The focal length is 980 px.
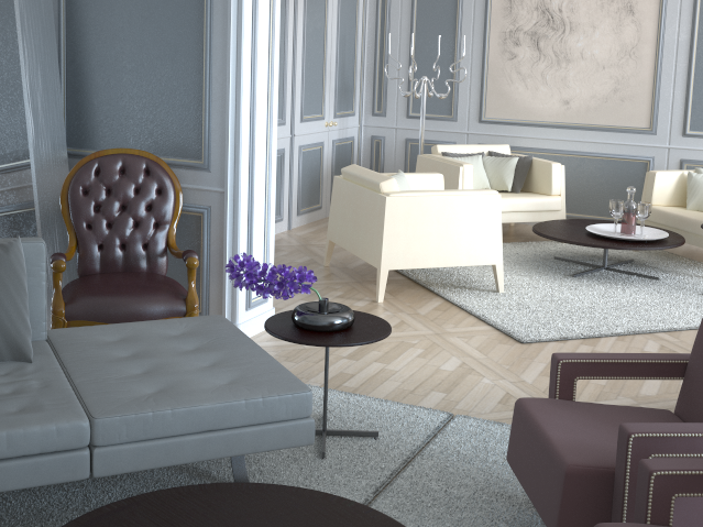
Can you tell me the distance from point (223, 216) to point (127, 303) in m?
0.65

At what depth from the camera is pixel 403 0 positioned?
7.43 metres

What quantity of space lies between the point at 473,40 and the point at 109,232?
4077 millimetres

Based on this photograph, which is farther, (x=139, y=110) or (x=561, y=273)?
(x=561, y=273)

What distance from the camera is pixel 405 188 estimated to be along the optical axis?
5.57 m

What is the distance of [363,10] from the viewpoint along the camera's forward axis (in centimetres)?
751

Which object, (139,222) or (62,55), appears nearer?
(139,222)

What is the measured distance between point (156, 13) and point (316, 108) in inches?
115

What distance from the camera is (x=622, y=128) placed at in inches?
273

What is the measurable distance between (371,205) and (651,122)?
2.75 meters

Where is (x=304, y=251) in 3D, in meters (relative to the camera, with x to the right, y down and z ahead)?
(-0.30, -0.08, 6.15)

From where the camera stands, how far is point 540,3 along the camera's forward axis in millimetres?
7010

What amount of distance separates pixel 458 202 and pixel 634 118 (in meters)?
2.43

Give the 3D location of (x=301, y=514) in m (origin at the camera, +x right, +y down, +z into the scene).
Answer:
(-0.11, 0.57, 2.27)

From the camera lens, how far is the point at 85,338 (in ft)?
9.98

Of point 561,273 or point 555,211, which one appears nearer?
point 561,273

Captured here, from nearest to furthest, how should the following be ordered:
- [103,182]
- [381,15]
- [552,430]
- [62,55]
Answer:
1. [552,430]
2. [103,182]
3. [62,55]
4. [381,15]

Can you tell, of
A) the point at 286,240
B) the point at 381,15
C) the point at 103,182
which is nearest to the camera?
the point at 103,182

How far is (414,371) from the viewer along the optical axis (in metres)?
3.99

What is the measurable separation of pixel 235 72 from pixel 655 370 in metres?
2.14

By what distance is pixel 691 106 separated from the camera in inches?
265

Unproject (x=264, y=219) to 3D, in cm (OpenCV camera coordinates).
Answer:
(-39, -20, 435)

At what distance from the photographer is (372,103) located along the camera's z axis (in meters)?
7.70
